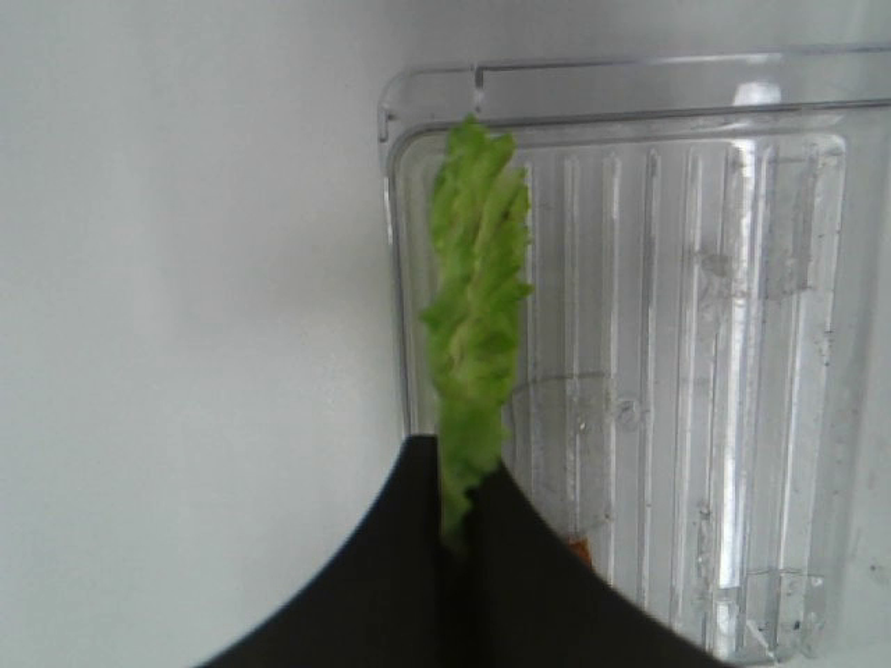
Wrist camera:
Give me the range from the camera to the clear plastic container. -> 199 mm
